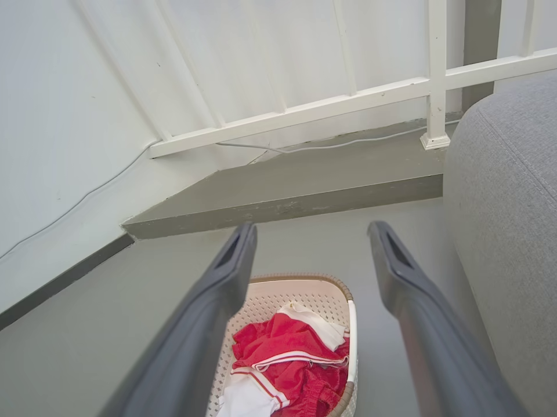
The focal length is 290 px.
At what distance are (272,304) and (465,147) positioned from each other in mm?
417

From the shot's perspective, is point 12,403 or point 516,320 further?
point 12,403

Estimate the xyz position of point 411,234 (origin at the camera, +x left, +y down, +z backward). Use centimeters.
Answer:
(-31.1, 6.0, -63.7)

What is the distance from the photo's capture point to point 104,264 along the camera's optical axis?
0.985 meters

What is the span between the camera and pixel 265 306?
21.64 inches

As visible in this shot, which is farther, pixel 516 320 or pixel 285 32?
pixel 285 32

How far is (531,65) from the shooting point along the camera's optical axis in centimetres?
57.9

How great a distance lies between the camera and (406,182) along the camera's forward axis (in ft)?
2.265

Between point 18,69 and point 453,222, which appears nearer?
point 453,222

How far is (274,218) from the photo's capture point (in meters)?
0.847

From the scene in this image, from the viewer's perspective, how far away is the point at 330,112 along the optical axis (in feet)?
2.445

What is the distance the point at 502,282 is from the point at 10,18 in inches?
42.35

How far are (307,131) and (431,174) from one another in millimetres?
501

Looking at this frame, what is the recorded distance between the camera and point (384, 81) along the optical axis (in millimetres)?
899

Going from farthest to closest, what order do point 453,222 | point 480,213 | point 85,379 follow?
point 85,379, point 453,222, point 480,213

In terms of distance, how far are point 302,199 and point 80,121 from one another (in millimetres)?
652

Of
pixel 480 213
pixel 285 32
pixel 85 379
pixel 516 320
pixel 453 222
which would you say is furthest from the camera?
pixel 285 32

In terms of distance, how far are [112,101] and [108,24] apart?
0.197 m

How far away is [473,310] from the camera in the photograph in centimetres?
45.9

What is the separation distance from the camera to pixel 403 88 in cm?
67.8

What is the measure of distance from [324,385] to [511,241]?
317mm

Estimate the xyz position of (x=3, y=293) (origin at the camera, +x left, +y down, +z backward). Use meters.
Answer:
(0.823, 0.256, -0.883)

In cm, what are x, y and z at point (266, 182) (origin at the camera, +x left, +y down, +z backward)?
(3.6, -8.1, -90.3)
